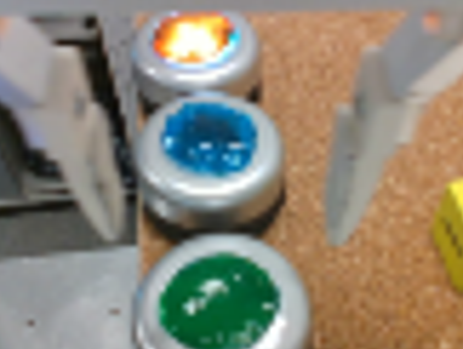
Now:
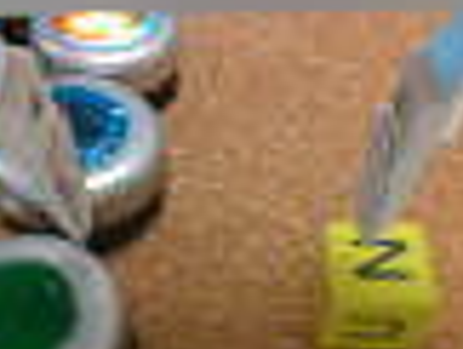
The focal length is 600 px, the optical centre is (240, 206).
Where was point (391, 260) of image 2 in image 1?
out of view
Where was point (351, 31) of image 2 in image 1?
[392, 13]
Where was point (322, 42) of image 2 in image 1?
[371, 28]
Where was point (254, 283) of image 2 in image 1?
[384, 245]
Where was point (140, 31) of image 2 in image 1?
[232, 46]
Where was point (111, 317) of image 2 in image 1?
[300, 289]
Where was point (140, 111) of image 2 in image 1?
[259, 115]
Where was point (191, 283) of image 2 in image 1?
[331, 255]
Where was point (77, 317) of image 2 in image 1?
[278, 293]
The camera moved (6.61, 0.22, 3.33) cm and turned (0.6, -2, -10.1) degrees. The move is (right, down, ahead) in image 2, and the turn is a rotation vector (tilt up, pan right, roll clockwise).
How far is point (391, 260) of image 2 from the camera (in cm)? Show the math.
In image 1: out of view, so can't triangulate
Depth ≈ 21.0 cm
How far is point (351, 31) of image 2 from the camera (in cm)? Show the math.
In image 1: (392, 13)
Lens distortion: small
With the camera's turn undone = (392, 13) rotated by (-0.6, 2, 10.1) degrees = (445, 50)
Parallax in x = 445 - 351 = 94 px
Pixels from centre = 445 - 240 = 205 px
Depth = (focal length * move right - pixels from centre * move ahead) / parallax = (600 * 6.61 - 205 * 3.33) / 94 = (3966 - 682.65) / 94 = 3283.35 / 94 = 34.9 cm
